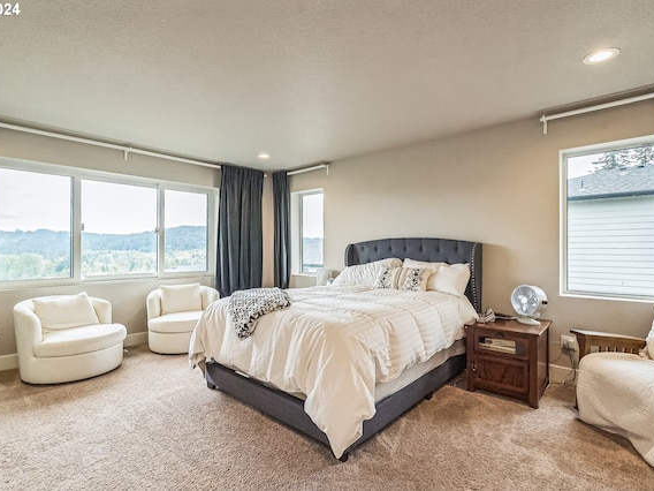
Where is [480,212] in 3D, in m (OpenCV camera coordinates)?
(1.66, -0.35, 3.61)

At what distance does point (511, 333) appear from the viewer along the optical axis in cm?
271

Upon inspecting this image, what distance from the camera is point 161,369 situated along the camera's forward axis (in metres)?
3.57

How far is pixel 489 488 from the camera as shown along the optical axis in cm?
174

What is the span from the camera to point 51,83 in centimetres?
266

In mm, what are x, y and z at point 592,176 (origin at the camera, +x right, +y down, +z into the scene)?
(2468, -635, 3093)

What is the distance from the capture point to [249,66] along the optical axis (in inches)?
93.3

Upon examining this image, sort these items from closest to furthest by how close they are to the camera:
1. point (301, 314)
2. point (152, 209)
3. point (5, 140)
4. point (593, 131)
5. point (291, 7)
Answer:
point (291, 7)
point (301, 314)
point (593, 131)
point (5, 140)
point (152, 209)

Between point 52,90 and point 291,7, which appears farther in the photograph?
point 52,90

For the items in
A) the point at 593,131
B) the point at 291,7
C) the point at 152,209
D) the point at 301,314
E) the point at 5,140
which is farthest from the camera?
the point at 152,209

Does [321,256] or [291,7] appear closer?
[291,7]

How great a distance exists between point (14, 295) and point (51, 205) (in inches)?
41.0

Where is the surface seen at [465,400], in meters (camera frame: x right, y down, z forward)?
(1.13, 1.26, 2.73)

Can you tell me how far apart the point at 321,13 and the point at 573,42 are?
5.11ft

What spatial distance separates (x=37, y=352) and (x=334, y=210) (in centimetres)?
365

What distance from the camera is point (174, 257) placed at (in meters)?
5.00

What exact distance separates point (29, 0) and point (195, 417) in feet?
8.77

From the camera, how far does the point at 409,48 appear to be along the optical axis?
213 cm

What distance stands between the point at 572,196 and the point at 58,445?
14.8ft

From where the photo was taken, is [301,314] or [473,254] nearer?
[301,314]

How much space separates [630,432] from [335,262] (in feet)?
11.8

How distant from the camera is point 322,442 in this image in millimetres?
2106

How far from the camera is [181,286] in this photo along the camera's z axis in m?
4.58
